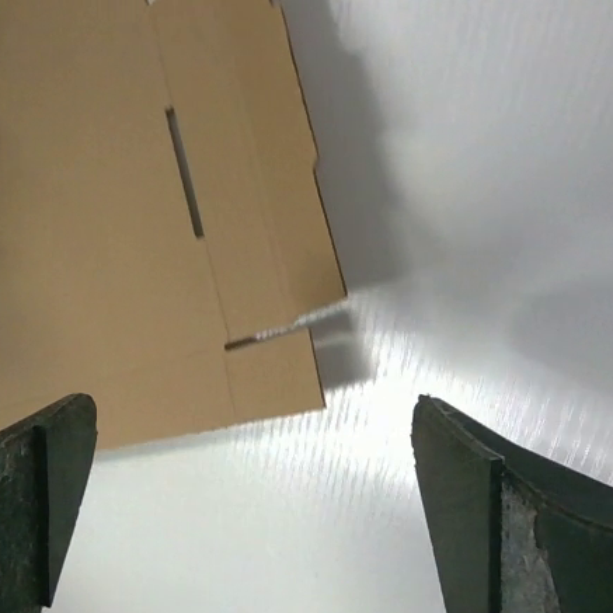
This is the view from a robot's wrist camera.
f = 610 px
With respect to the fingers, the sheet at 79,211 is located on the left.
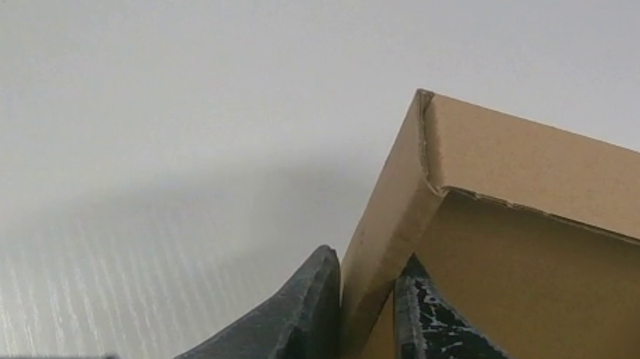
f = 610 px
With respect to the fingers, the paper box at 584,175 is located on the right.
